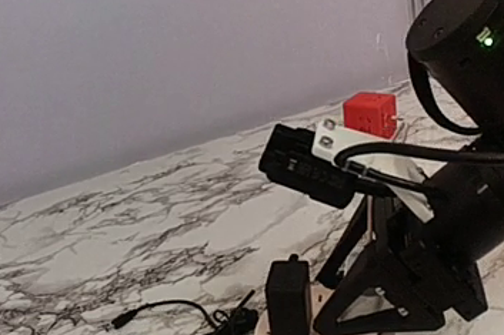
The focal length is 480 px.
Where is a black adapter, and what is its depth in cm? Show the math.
Pixel: (287, 281)
Endpoints: (267, 301), (310, 298)
Apparent size = √((310 - 267)² + (301 - 298)²) = 43 px
True size ≈ 2.8 cm
Distance from the camera = focal length × true size / apparent size = 480 × 2.8 / 43 = 31.3 cm
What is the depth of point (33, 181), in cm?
70.5
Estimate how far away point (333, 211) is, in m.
0.515
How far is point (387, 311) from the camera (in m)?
0.263
